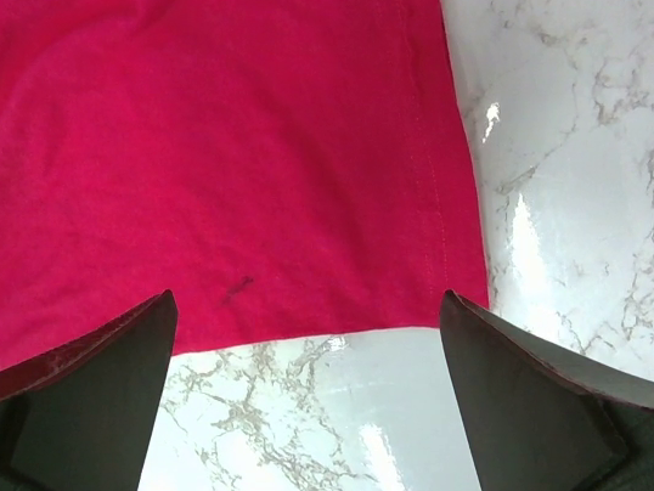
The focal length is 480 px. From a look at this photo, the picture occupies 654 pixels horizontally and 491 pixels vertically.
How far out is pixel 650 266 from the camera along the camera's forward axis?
183mm

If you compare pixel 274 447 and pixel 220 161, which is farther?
pixel 274 447

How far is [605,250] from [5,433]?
195 mm

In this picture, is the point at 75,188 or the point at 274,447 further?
the point at 274,447

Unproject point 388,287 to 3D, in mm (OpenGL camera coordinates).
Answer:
(27, -18, -209)

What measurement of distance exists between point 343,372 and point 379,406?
25 mm

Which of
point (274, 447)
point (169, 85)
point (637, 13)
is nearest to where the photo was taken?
point (637, 13)

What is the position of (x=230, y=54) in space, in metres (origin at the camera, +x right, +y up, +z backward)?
(-0.039, 0.077, -0.189)

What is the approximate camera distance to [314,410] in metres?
0.245

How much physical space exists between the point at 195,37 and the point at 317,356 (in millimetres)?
154

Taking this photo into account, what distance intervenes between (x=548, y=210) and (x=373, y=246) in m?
0.069

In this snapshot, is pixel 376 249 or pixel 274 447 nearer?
pixel 376 249

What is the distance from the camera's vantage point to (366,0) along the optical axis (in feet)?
0.563

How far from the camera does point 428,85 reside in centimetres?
17.7

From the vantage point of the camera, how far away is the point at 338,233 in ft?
0.676

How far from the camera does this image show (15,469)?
0.226 feet

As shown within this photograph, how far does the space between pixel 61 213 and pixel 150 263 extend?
0.173ft

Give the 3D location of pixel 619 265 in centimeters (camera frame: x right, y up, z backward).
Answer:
(11.2, -0.8, -18.5)

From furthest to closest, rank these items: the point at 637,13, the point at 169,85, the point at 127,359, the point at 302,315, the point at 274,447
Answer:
the point at 274,447, the point at 302,315, the point at 169,85, the point at 637,13, the point at 127,359

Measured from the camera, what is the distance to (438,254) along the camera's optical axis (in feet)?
0.652

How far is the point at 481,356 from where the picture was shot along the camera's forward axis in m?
0.117

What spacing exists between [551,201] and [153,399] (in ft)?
0.508

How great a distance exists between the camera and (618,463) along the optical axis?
0.066m
